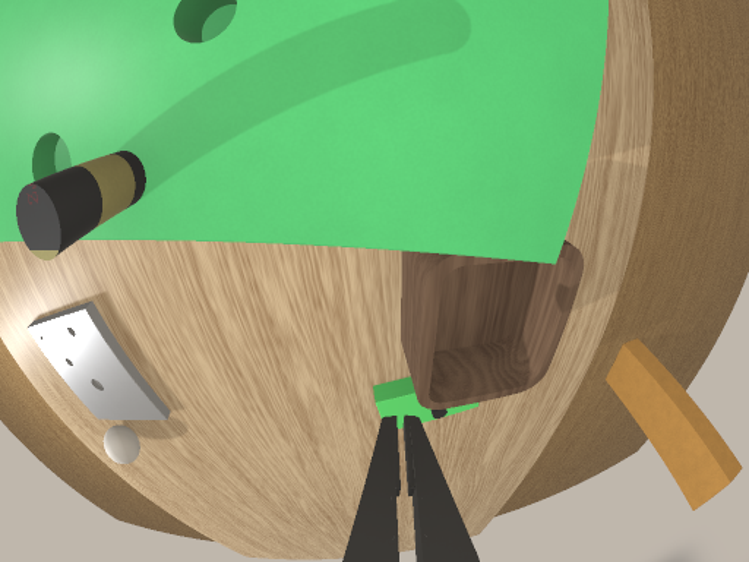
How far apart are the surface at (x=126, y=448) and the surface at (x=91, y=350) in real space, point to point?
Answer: 4.4 inches
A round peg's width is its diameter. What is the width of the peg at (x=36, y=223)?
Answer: 0.6 inches
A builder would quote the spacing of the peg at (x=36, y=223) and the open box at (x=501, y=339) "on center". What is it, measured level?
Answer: 6.1 inches
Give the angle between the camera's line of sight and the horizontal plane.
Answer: 59°
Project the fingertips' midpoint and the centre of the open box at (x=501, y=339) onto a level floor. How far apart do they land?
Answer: 2.2 inches
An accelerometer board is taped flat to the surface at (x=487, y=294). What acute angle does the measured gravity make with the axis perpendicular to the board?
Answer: 0°
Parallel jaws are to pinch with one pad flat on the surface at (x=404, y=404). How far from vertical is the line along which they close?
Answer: 1°
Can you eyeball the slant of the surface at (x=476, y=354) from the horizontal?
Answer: 90°
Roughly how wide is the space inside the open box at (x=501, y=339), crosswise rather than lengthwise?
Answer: 2.7 inches
